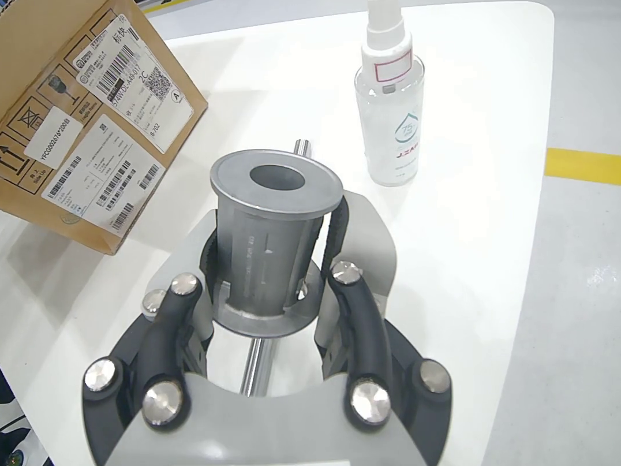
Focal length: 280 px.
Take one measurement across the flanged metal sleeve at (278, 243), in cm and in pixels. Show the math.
True size ≈ 7.1 cm
Opposite edges: (276, 151), (281, 336)
Apparent size = sqrt((281 - 276)^2 + (336 - 151)^2) = 185 px
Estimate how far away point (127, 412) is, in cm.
6.5
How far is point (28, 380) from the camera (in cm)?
28.0
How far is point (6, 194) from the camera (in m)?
0.223
